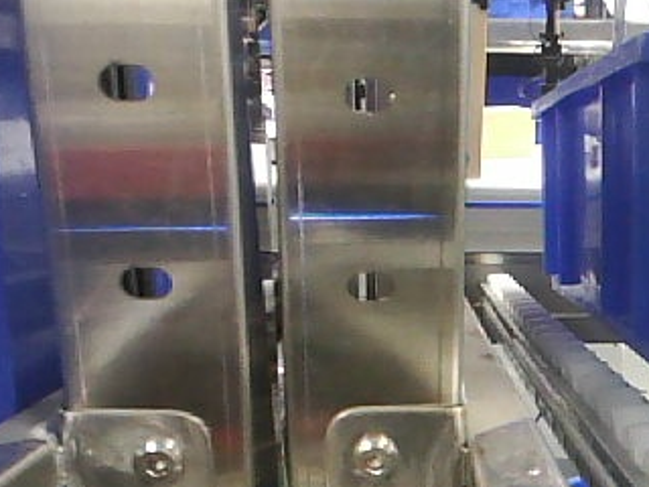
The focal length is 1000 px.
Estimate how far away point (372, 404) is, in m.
0.27
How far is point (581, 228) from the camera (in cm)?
73.9
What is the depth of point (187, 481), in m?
0.25
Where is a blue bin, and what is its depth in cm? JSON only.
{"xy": [631, 212], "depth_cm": 55.6}
